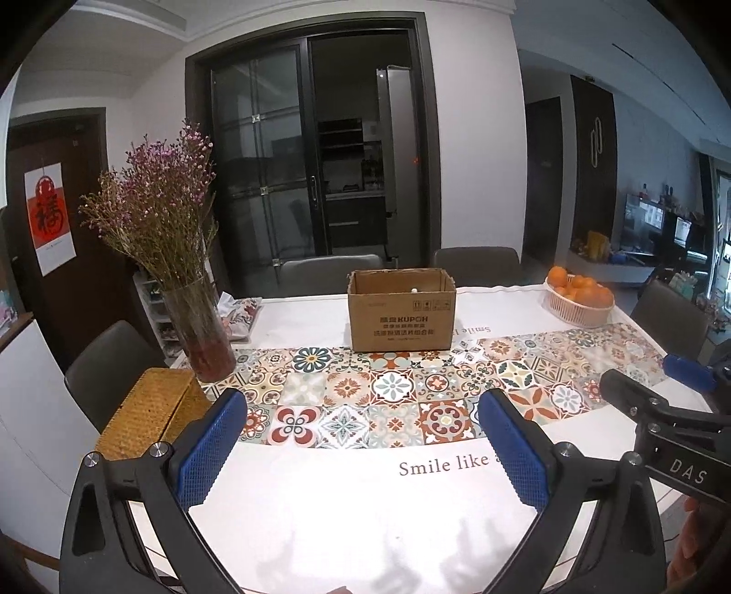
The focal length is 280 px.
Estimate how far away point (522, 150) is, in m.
1.34
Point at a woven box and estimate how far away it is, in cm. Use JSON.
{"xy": [146, 411], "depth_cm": 38.3}
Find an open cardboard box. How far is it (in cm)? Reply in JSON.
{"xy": [402, 315], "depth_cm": 60.3}
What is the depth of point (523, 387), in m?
0.51
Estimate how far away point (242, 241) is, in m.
1.83
